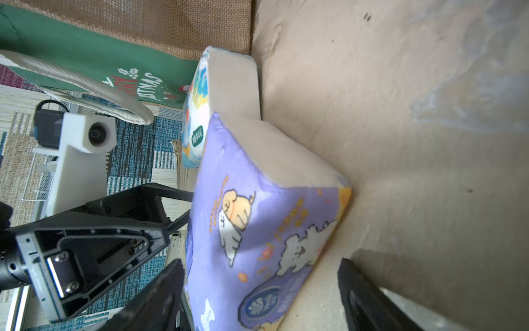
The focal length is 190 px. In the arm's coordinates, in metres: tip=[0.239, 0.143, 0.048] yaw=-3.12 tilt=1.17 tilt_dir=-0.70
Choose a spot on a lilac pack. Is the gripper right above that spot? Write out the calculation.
Lilac pack: at (270, 199)
Where the gripper would land: (262, 270)
Offset right in the image ≈ 0.026 m
Offset up in the image ≈ 0.032 m
Image right, in the arm's axes = (cos(yaw), sin(yaw)) = (cos(-3.12), sin(-3.12)) = (-1.000, -0.022)
Image up, in the arm's axes = (-sin(yaw), cos(yaw)) = (0.022, -1.000)
Move = offset right * image right + offset up * image up = 0.026 * (-1.000, -0.022) + 0.032 * (0.022, -1.000) = (-0.025, -0.033) m
New position = tip + move = (0.239, 0.143) + (-0.025, -0.033) = (0.214, 0.110) m
Length of the move = sqrt((-0.025)^2 + (-0.033)^2) = 0.041 m
Lined up (within 0.02 m)? 0.041 >= 0.02, so no
